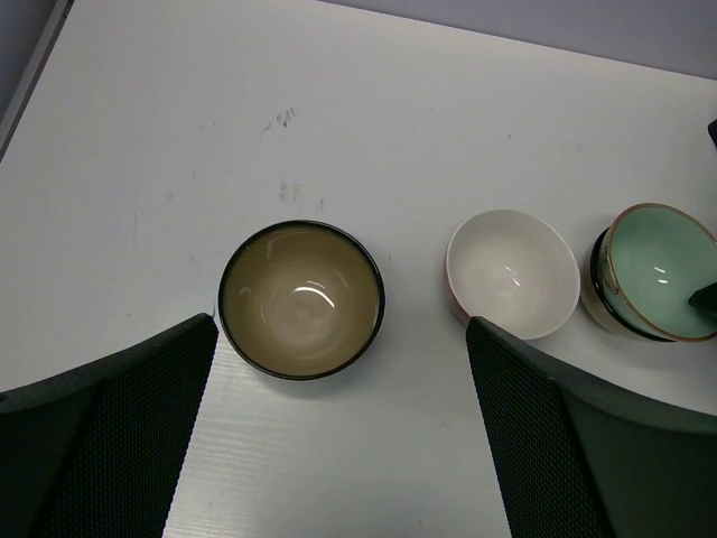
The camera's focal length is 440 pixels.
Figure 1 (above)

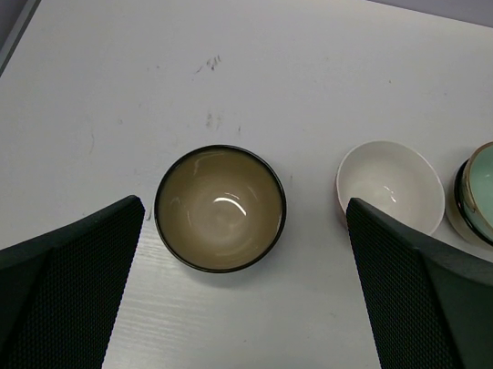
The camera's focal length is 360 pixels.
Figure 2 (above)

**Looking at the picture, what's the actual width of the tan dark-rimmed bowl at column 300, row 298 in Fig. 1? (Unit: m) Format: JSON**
{"answer_m": 0.123}

